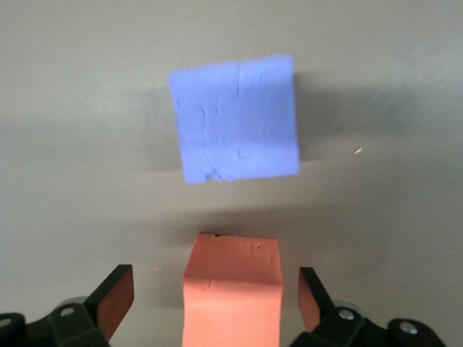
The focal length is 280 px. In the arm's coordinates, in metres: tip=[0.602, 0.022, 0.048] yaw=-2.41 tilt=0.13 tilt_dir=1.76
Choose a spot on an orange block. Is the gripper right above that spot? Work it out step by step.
Orange block: pixel (232, 278)
Going straight down, the gripper lands at: (217, 278)
Error right in the picture: about 0.009 m
Error up in the picture: about 0.000 m
Picture right, in the arm's axes = (cos(yaw), sin(yaw)) = (cos(-2.41), sin(-2.41)) = (-0.744, -0.668)
Picture up, in the arm's axes = (-sin(yaw), cos(yaw)) = (0.668, -0.744)
Move = error right * picture right + error up * picture up = 0.009 * (-0.744, -0.668) + 0.000 * (0.668, -0.744) = (-0.007, -0.006) m
Target = tip + move = (0.602, 0.022) + (-0.007, -0.006) = (0.595, 0.016) m
Length of the move = sqrt((-0.007)^2 + (-0.006)^2) = 0.009 m
Lined up (within 0.02 m)? 0.009 < 0.02, so yes
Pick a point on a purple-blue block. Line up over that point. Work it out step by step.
Purple-blue block: pixel (235, 108)
Going straight down, the gripper lands at: (217, 278)
Error right in the picture: about 0.014 m
Error up in the picture: about 0.099 m
Picture right, in the arm's axes = (cos(yaw), sin(yaw)) = (cos(-2.41), sin(-2.41)) = (-0.744, -0.668)
Picture up, in the arm's axes = (-sin(yaw), cos(yaw)) = (0.668, -0.744)
Move = error right * picture right + error up * picture up = 0.014 * (-0.744, -0.668) + 0.099 * (0.668, -0.744) = (0.056, -0.083) m
Target = tip + move = (0.602, 0.022) + (0.056, -0.083) = (0.658, -0.061) m
Length of the move = sqrt(0.056^2 + (-0.083)^2) = 0.100 m
Lined up before the move (within 0.02 m)? 0.100 >= 0.02, so no
